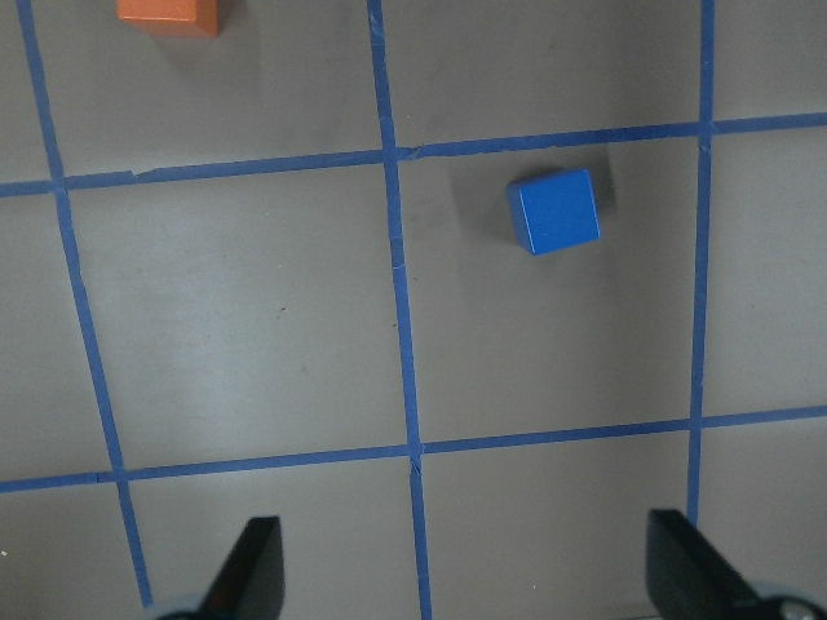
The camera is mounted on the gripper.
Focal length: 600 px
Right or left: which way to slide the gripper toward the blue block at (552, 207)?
Right
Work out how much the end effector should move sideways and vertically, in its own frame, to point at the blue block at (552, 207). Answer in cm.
Right: 8.0 centimeters, then up: 9.9 centimeters
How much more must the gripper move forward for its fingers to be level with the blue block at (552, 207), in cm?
26.0 centimeters
